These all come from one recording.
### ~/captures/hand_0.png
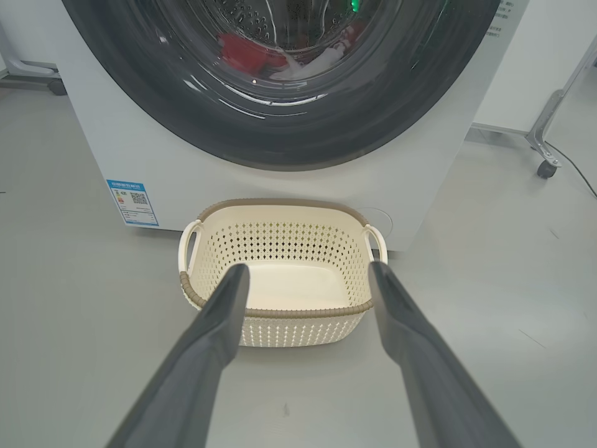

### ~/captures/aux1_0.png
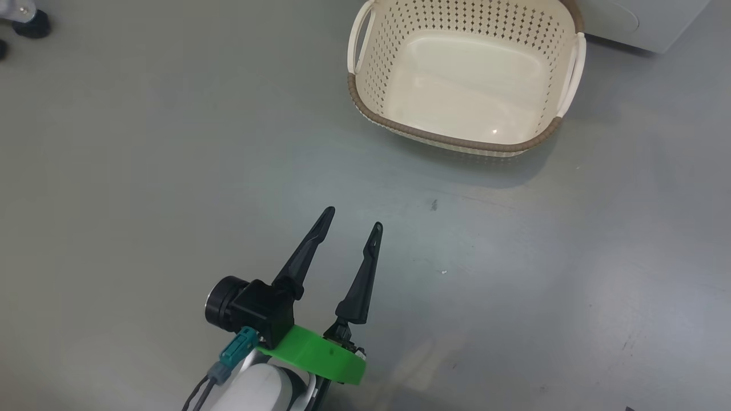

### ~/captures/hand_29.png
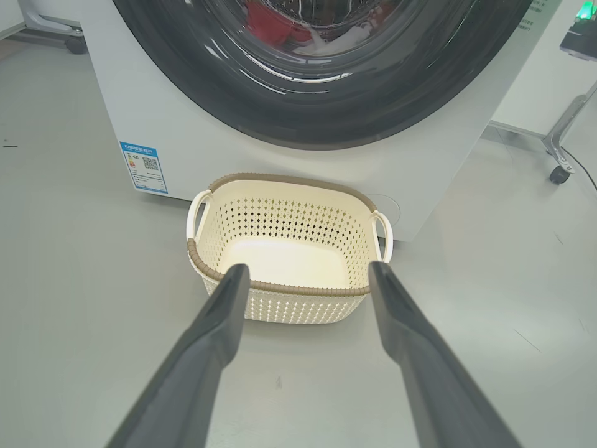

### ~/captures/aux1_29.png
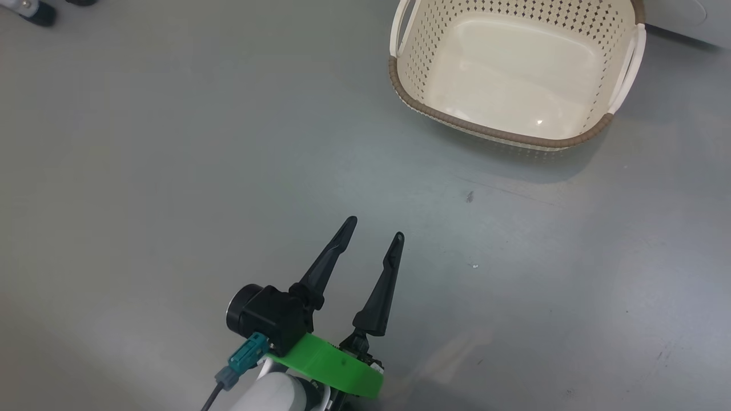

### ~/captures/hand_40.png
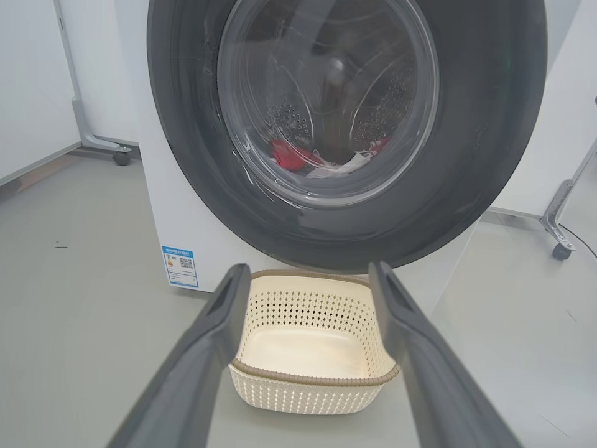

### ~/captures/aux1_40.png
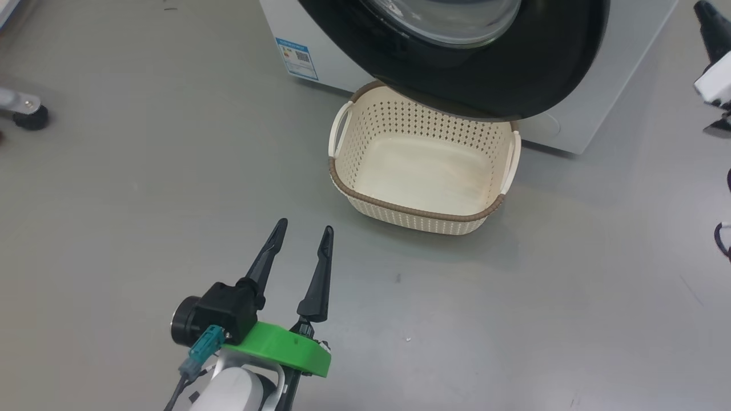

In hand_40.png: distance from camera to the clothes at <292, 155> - 53.5 cm
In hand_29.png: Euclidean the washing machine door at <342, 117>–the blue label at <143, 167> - 39.0 cm
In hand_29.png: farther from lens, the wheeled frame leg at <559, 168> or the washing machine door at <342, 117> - the wheeled frame leg
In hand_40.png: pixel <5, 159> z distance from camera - 89.1 cm
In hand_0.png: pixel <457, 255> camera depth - 66.9 cm
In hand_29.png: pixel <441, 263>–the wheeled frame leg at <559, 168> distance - 68.6 cm
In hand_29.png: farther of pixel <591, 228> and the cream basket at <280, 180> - pixel <591, 228>
